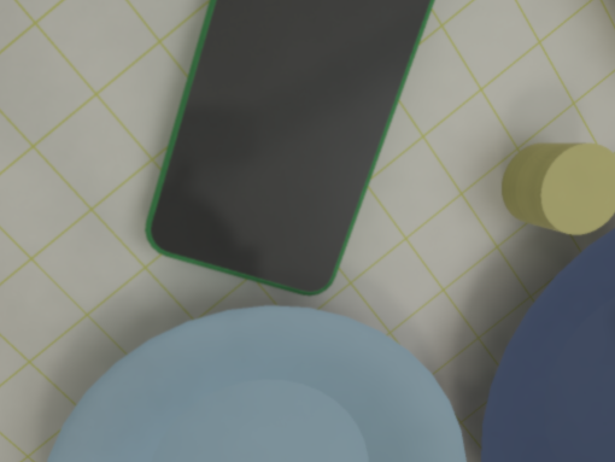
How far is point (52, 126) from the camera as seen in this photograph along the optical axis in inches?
6.20

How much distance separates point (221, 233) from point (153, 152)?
35 millimetres

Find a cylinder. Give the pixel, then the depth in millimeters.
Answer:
(563, 186), 171 millimeters

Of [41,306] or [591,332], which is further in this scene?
[591,332]

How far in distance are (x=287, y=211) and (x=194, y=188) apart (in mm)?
32

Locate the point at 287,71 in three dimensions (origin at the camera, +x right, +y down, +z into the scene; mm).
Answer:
(-6, -51, 161)

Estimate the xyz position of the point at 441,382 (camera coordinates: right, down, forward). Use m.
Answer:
(0.054, 0.062, 0.203)

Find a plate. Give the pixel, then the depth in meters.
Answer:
(259,415), 0.185 meters

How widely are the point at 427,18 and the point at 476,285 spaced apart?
0.099 m

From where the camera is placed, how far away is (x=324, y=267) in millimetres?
175

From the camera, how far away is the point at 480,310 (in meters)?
0.200

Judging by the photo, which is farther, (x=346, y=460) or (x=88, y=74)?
(x=346, y=460)

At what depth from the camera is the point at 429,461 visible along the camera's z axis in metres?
0.191

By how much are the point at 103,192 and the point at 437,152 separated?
118 millimetres

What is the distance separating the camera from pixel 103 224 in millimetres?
166

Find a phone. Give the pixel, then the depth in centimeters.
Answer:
[288, 113], 16.4 centimeters

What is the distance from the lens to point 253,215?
0.167 m

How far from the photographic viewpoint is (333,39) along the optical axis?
16.2 centimetres

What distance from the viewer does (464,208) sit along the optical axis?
0.625ft
